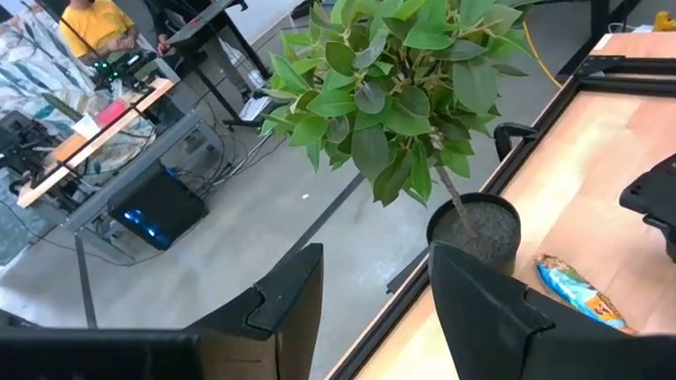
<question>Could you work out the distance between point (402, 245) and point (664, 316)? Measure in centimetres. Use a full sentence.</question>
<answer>The estimated distance from point (664, 316) to point (402, 245) is 164 cm.</answer>
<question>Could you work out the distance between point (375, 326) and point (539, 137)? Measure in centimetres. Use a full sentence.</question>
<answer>The estimated distance from point (539, 137) to point (375, 326) is 45 cm.</answer>
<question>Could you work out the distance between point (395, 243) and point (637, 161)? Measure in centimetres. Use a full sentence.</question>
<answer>The estimated distance from point (637, 161) to point (395, 243) is 158 cm.</answer>
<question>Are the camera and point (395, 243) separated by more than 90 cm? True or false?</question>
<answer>true</answer>
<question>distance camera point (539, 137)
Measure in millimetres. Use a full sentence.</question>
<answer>Point (539, 137) lies at roughly 659 mm from the camera.</answer>
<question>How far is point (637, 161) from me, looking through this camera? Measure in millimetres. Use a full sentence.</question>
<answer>The distance between the lens and point (637, 161) is 545 mm.</answer>
